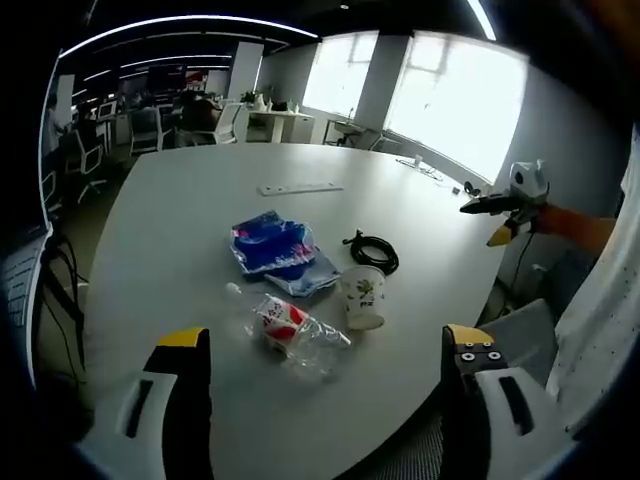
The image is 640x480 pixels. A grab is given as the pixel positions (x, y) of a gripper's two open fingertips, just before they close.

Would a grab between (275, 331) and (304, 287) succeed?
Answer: No

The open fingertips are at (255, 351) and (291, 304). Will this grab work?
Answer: Yes

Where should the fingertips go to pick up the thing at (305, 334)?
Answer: [[268, 360], [302, 308]]

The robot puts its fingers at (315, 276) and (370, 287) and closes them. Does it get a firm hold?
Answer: No

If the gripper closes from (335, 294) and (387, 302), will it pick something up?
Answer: Yes

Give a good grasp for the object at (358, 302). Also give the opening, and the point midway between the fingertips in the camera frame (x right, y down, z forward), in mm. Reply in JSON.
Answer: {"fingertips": [[336, 296], [386, 302]], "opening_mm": 80, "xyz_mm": [55, 91, 299]}

